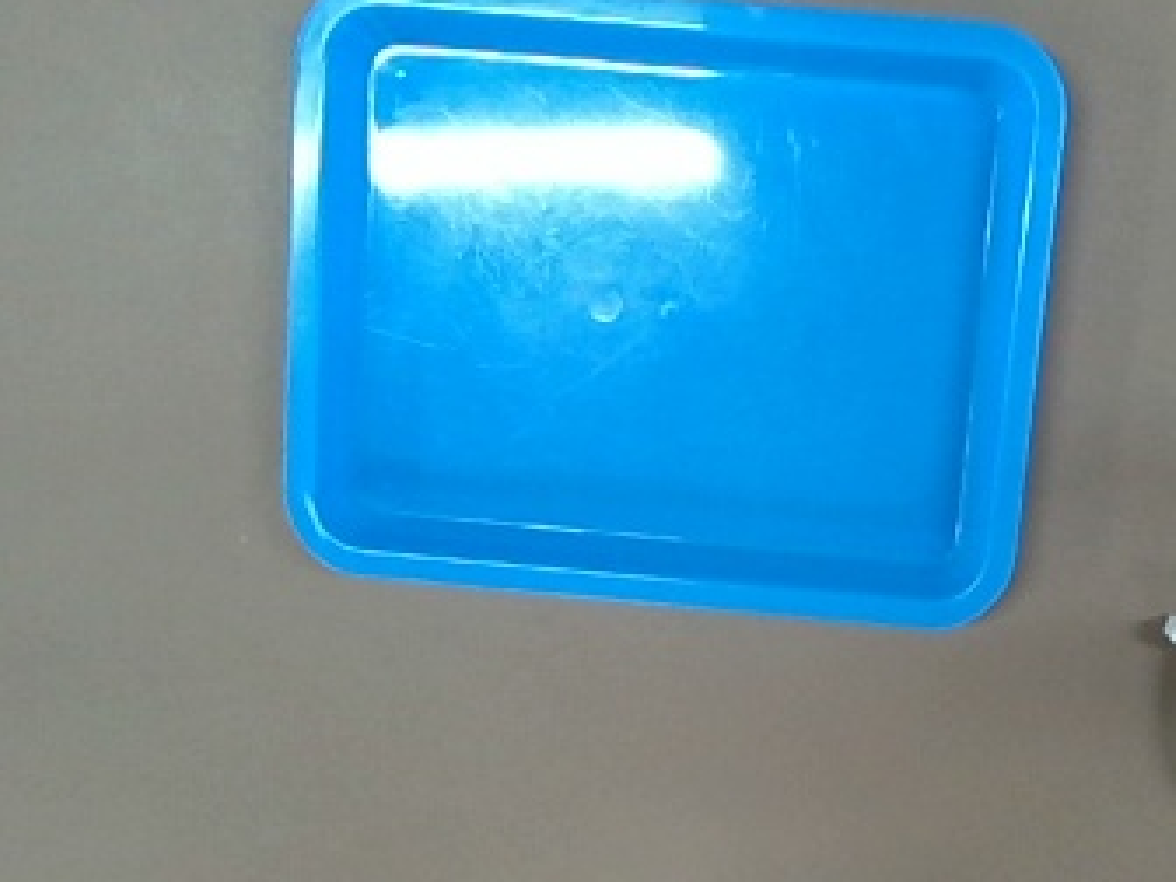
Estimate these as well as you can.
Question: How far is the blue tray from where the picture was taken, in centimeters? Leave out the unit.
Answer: 62.3

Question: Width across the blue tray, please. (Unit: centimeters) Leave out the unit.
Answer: 33.2

